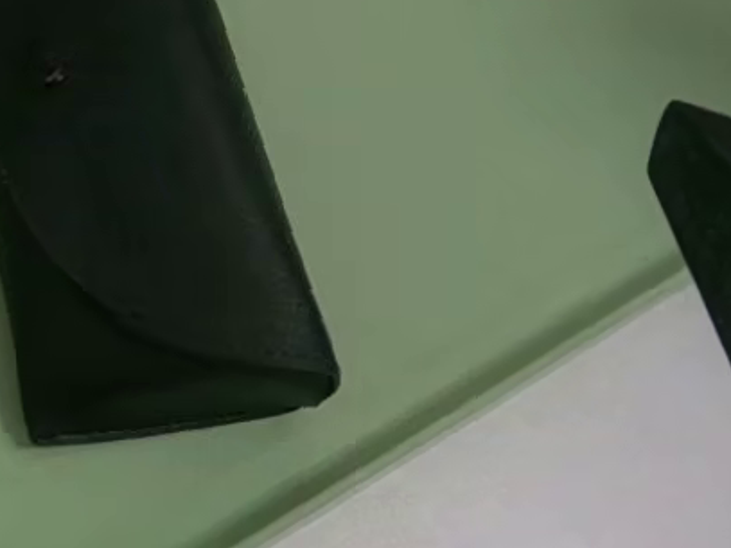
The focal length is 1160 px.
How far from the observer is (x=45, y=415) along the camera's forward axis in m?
0.258

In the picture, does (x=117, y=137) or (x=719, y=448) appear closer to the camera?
(x=117, y=137)

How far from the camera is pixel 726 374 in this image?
346mm

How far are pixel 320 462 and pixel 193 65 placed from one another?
0.102m

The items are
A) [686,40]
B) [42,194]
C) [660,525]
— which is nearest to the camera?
[42,194]

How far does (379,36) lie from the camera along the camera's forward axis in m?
0.335

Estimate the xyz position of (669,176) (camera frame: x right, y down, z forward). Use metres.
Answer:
(0.031, -0.010, 0.129)

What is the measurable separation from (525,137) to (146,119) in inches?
4.89

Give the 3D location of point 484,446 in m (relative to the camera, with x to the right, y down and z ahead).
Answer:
(0.028, 0.043, 0.313)

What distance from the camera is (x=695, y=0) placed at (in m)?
0.381

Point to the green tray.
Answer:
(597, 54)

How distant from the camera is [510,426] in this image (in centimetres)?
31.7

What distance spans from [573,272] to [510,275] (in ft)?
0.063

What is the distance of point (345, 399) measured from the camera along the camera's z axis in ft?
0.983

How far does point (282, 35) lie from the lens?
32.3cm

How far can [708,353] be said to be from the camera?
34.6cm

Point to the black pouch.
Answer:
(106, 106)

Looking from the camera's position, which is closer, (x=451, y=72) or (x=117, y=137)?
(x=117, y=137)

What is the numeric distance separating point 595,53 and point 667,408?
105 millimetres
